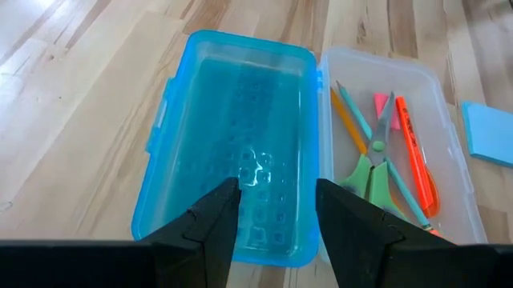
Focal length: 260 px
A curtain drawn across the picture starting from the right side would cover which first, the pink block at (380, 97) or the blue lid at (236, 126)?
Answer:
the pink block
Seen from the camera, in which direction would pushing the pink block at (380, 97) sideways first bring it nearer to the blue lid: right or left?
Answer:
left
